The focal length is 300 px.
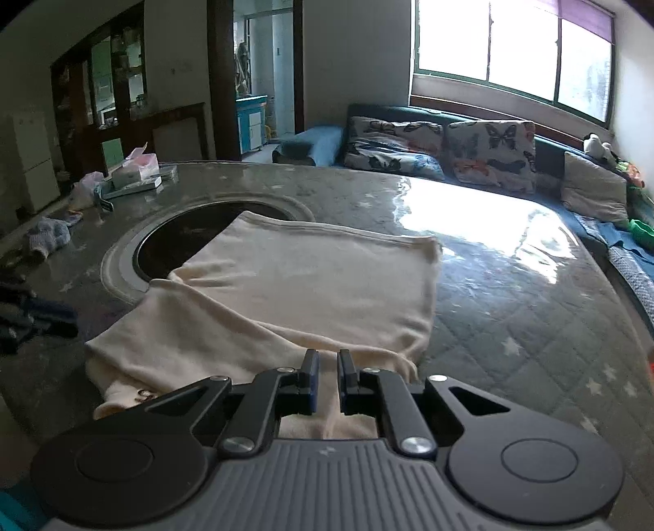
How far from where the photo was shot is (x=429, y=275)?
1.081ft

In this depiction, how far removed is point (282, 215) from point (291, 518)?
44.0 centimetres

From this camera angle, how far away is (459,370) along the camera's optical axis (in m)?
0.228

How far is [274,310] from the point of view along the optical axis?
0.933 ft

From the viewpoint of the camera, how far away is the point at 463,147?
1663 mm

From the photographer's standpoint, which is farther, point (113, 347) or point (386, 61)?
point (386, 61)

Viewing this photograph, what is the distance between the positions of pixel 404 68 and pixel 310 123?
2.688 feet

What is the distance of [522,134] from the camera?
4.851 feet

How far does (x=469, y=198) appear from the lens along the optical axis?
534 millimetres

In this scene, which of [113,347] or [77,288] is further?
[77,288]

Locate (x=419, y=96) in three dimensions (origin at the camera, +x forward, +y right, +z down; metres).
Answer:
(1.973, 0.717, -1.460)

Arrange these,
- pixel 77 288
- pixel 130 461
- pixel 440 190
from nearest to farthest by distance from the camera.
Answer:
pixel 130 461 → pixel 77 288 → pixel 440 190

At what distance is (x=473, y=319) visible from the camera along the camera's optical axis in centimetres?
27.4

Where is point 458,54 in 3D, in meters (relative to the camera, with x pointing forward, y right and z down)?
(1.948, 1.164, -2.042)

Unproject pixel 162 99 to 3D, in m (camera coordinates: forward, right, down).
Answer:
(2.154, -1.544, -1.721)

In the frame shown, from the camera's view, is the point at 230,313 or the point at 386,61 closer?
the point at 230,313

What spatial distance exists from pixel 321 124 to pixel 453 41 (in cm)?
152.5

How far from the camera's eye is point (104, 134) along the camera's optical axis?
231.4 centimetres

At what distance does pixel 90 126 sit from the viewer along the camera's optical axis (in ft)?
8.756

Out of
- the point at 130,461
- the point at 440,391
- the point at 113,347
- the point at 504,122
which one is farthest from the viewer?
the point at 504,122

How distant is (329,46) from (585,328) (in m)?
2.269

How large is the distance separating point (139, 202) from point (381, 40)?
6.499 feet

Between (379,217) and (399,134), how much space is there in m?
1.585
